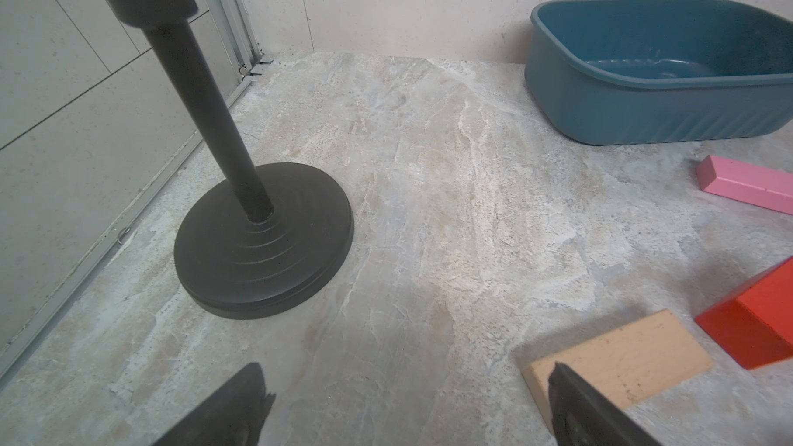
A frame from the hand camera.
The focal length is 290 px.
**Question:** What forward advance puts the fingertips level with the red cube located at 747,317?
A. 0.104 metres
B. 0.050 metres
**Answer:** B. 0.050 metres

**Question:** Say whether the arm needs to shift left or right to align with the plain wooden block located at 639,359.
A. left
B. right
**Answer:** B. right

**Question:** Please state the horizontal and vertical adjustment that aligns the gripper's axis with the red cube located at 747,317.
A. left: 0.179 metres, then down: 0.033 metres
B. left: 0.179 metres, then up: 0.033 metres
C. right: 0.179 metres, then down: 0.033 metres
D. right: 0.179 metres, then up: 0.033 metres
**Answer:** C. right: 0.179 metres, then down: 0.033 metres

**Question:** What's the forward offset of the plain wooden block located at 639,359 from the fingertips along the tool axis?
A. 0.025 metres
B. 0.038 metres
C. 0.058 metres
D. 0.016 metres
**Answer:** B. 0.038 metres

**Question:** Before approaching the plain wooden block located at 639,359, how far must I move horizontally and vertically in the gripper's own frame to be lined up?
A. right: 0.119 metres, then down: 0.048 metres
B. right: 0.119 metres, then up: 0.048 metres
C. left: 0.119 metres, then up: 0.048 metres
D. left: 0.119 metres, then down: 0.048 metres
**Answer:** A. right: 0.119 metres, then down: 0.048 metres

